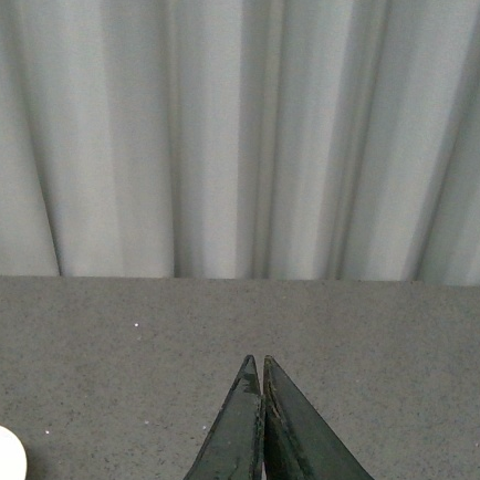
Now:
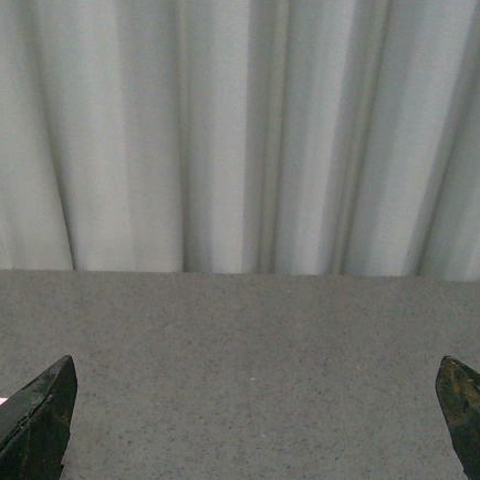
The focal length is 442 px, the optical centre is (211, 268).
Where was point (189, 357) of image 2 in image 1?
[180, 371]
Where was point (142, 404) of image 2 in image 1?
[129, 423]
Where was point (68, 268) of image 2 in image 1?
[53, 273]
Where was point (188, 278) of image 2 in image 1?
[179, 283]
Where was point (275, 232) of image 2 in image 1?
[270, 236]
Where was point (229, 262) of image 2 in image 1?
[222, 267]
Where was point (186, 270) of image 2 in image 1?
[177, 275]
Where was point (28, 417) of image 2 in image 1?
on the gripper
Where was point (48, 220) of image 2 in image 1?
[31, 224]
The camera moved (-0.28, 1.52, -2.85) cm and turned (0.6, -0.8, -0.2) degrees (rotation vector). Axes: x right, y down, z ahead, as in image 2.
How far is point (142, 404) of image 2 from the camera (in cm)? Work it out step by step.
In image 1: (129, 423)
Lens distortion: small
Corrected for the turn = (129, 423) rotated by (-0.6, 0.8, 0.2) degrees = (135, 428)
Parallax in y = 428 - 404 = 24 px
Pixels from centre = 428 - 268 = 160 px
Depth = (focal length * move down - pixels from centre * move ahead) / parallax = (442 * 1.52 - 160 * (-2.85)) / 24 = (671.84 - (-456)) / 24 = 1127.84 / 24 = 47.0 cm
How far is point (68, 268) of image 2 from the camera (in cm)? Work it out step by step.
In image 1: (53, 273)
Lens distortion: small
Corrected for the turn = (53, 273) rotated by (-0.6, 0.8, 0.2) degrees = (60, 277)
Parallax in y = 277 - 268 = 9 px, too small to triangulate
Estimated depth: about 70.8 cm
